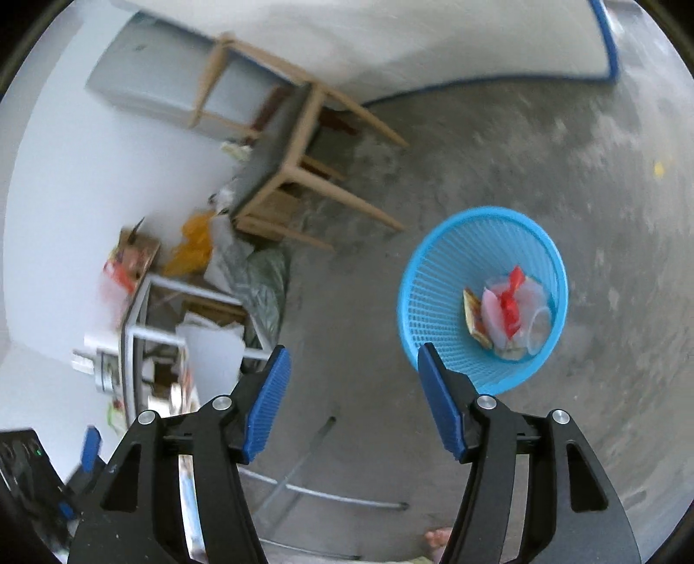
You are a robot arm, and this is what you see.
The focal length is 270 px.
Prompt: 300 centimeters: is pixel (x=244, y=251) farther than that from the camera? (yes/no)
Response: no

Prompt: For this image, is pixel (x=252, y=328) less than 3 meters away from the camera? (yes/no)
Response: yes

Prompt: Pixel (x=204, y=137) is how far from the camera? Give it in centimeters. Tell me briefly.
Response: Seen from the camera, pixel (x=204, y=137) lies at a depth of 153.6 centimeters.

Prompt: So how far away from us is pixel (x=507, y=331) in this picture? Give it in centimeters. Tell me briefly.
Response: The depth of pixel (x=507, y=331) is 40.3 centimeters.

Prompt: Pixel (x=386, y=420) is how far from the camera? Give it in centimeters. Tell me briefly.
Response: In this image, the depth of pixel (x=386, y=420) is roughly 62.7 centimeters.

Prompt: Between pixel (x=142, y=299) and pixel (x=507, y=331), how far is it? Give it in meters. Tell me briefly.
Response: The direct distance between pixel (x=507, y=331) and pixel (x=142, y=299) works out to 1.352 meters.

